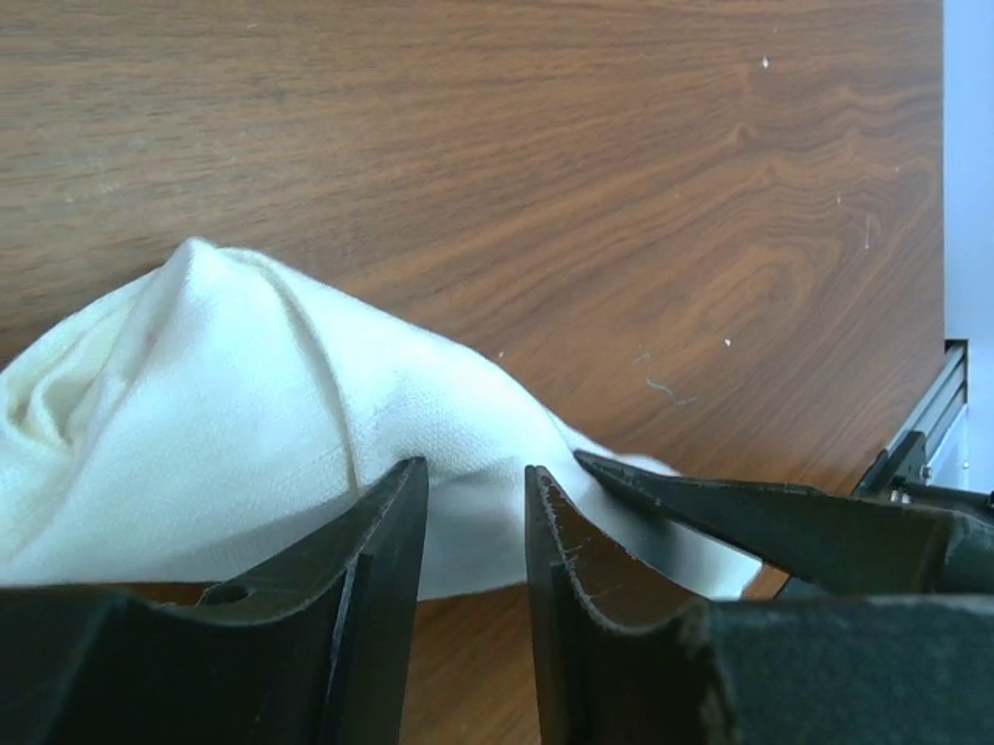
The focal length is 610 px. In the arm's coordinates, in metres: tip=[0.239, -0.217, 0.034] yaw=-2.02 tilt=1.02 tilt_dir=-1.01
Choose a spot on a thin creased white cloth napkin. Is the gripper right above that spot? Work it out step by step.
Thin creased white cloth napkin: at (198, 418)
Going straight down, the gripper lands at: (461, 474)
Offset right in the picture ≈ -0.059 m
Offset up in the picture ≈ 0.017 m
Picture right, in the arm's axes = (cos(yaw), sin(yaw)) = (cos(-2.02), sin(-2.02)) = (-0.434, -0.901)
Picture up, in the arm's axes = (-sin(yaw), cos(yaw)) = (0.901, -0.434)
Move = offset right * picture right + offset up * picture up = -0.059 * (-0.434, -0.901) + 0.017 * (0.901, -0.434) = (0.041, 0.046) m
Target = tip + move = (0.239, -0.217) + (0.041, 0.046) = (0.280, -0.171) m
Length of the move = sqrt(0.041^2 + 0.046^2) = 0.062 m
Lined up (within 0.02 m)? 0.062 >= 0.02, so no
